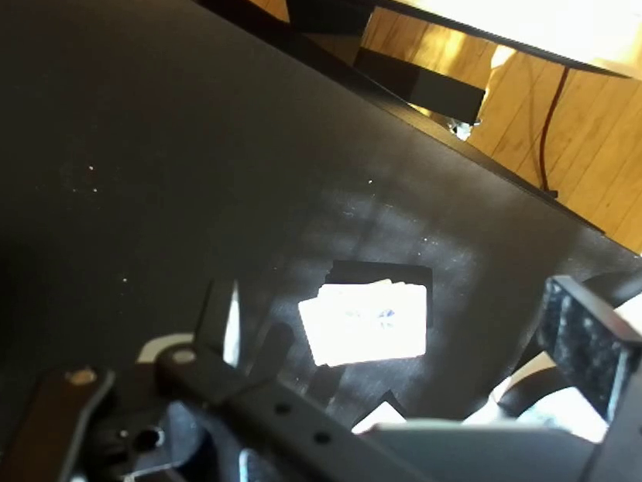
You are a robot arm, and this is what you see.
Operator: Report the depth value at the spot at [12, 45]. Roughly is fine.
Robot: 20 inches
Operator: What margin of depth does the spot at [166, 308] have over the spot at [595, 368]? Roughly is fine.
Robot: 16 inches
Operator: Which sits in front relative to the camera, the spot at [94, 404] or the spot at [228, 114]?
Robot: The spot at [94, 404]
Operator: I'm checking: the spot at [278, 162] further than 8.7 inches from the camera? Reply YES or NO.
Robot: YES
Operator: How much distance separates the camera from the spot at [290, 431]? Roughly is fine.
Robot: 3 inches
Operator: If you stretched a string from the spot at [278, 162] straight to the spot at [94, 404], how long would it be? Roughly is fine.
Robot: 17 inches
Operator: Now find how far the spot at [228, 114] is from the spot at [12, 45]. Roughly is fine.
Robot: 8 inches
